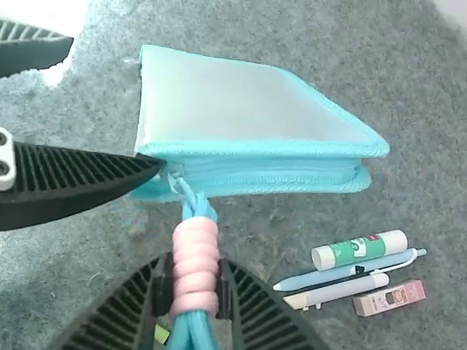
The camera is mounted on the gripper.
Operator: Sweeping the pale blue pen at pixel (351, 270) farther from the pink charm: fingers go on which side of the pale blue pen at pixel (351, 270), left or right, in the camera view?
Robot: Left
Operator: If the pale blue pen at pixel (351, 270) gets picked up only if it is not closer to the camera than the pink charm, does the pale blue pen at pixel (351, 270) get picked up?
Robot: Yes
Operator: If a sideways scanning beam hits the pink charm after the pale blue pen at pixel (351, 270), is it travelling toward the left or right?
Robot: Left
Operator: For the white pen at pixel (336, 292) to be kept by the crop, which half of the frame should be trimmed off, left or right?
Robot: Left
Operator: If a robot cleared objects in order of distance from the camera, farthest first, would the pink charm be cleared before the white pen at pixel (336, 292)?
Robot: No
